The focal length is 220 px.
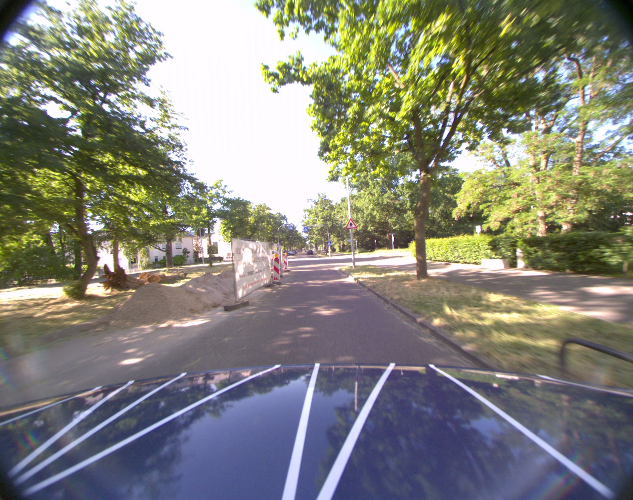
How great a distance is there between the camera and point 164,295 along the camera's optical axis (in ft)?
20.6

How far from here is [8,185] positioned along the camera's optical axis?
5741 mm

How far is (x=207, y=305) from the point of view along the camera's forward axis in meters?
6.68

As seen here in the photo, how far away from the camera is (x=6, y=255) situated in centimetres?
848

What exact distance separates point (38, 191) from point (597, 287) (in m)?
18.4

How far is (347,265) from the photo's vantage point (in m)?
21.1

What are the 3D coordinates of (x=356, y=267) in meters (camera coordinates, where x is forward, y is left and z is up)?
(16.49, -2.88, -1.14)

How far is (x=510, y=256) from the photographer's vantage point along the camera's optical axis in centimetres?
936

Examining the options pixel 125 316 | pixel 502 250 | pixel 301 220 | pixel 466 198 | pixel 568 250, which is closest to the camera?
pixel 125 316

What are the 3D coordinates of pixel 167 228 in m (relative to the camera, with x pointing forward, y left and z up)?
(11.78, 7.95, 1.26)

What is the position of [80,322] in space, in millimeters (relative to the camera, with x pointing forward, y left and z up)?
(5966, 6360, -1871)

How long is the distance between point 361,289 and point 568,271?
22.1ft

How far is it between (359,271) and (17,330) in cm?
1313

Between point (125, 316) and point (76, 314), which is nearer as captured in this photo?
point (125, 316)

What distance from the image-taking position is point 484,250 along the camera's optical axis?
409 inches

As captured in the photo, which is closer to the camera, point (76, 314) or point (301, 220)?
point (76, 314)

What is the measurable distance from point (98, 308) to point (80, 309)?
608 mm

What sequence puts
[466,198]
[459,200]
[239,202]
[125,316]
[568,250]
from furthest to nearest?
[239,202] > [466,198] > [459,200] > [568,250] > [125,316]

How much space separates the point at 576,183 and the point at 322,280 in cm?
1422

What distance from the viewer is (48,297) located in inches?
401

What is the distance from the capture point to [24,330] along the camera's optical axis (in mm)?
5382

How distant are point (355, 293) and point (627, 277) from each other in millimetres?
7827
